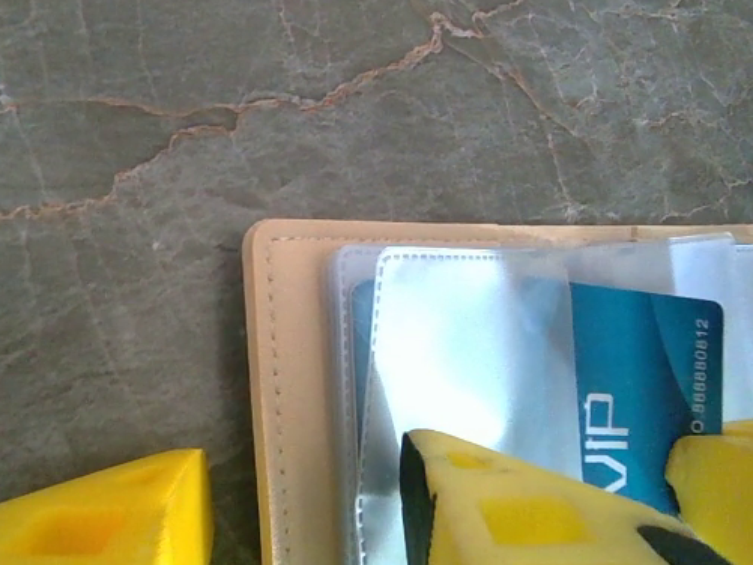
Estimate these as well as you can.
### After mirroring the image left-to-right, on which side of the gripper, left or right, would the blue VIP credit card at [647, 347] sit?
left

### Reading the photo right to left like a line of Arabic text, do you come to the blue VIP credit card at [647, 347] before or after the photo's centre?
before

